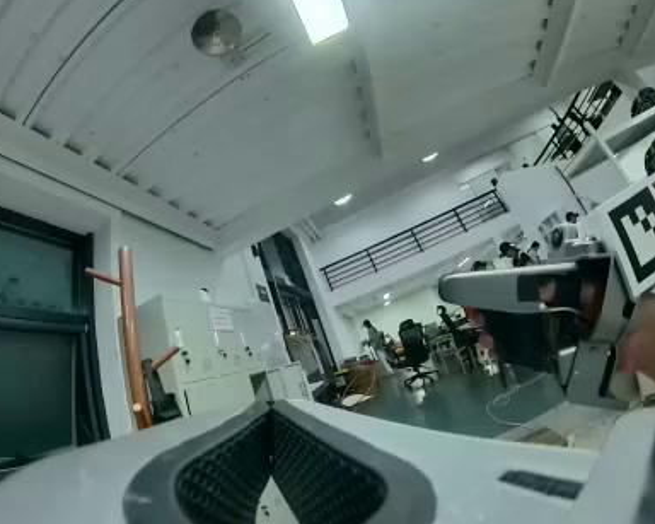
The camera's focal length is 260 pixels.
(1) If you measured from the camera, how much farther would the point at (280, 173) be than the point at (157, 265)? (Unit: feet) Round it.
Solution: about 2 feet
(2) Looking at this photo, what's the depth of the point at (357, 383)? (Unit: feet) Round it.
Solution: about 17 feet
(3) Camera distance of the point at (328, 314)? (Unit: feet) Round it.
Solution: about 21 feet
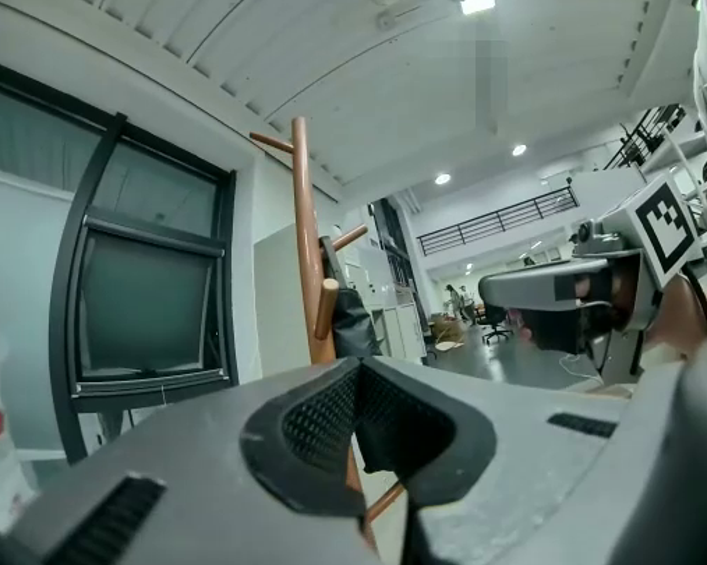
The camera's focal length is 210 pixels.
(4) If you measured from the camera, how much farther would the point at (356, 216) be than the point at (257, 180)? (Unit: feet) Round it.
Solution: about 5 feet
(5) Looking at this photo, what's the depth of the point at (221, 288)? (Unit: feet) Round it.
Solution: about 4 feet
(6) Camera distance of the point at (272, 297)? (Unit: feet) Round it.
Solution: about 4 feet
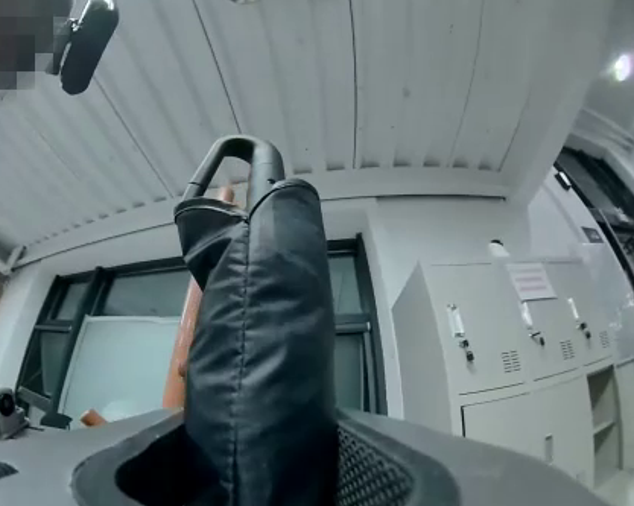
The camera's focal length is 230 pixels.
(7) Looking at this photo, what's the depth of the point at (154, 284)? (Unit: feet) Round it.
Solution: about 6 feet
(8) Camera distance of the point at (240, 177)? (Unit: feet) Round it.
Solution: about 6 feet
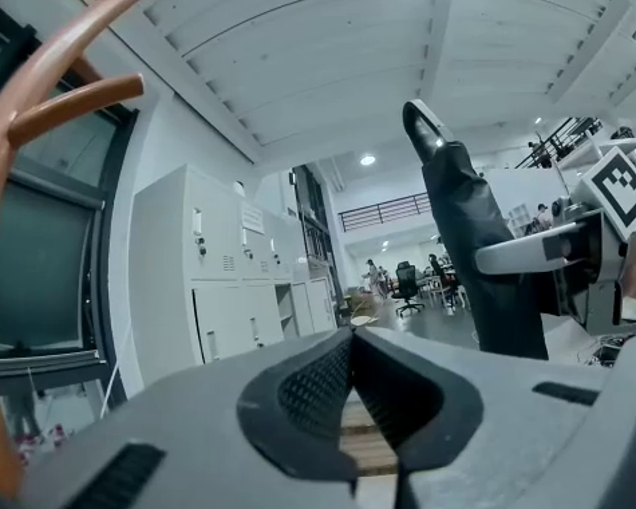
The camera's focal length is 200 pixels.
(9) Looking at this photo, what's the depth of the point at (194, 67)? (Unit: feet) Round it.
Solution: about 3 feet
(10) Camera distance of the point at (445, 94)? (Unit: feet) Round it.
Solution: about 4 feet
